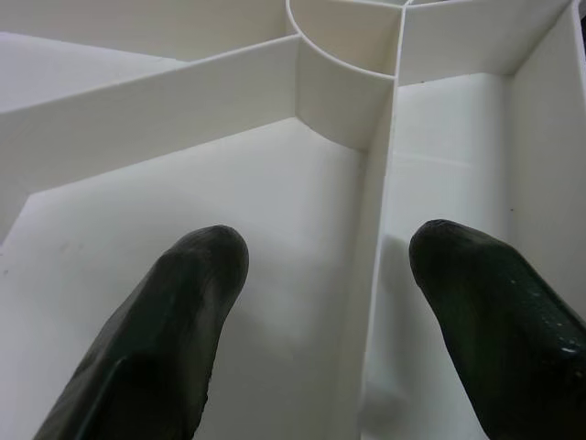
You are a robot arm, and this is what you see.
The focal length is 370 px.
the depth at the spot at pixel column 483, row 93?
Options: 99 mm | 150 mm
150 mm
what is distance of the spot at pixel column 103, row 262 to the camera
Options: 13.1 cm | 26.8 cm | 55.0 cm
13.1 cm
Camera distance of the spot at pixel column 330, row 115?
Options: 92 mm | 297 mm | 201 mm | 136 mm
136 mm
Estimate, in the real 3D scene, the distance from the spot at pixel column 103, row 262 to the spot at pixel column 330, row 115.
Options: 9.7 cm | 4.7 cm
9.7 cm
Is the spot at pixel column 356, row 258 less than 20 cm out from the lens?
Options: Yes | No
Yes
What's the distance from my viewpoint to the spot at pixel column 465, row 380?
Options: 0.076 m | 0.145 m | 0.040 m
0.076 m
